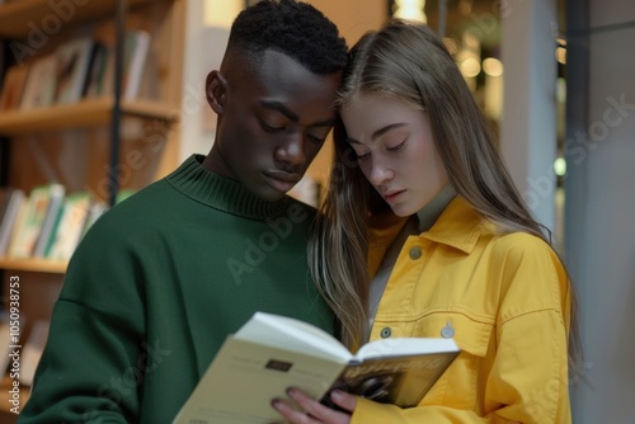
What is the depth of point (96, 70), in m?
2.803
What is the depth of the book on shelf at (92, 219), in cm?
275.4
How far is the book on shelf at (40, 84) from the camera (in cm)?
305.3
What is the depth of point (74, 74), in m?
2.893
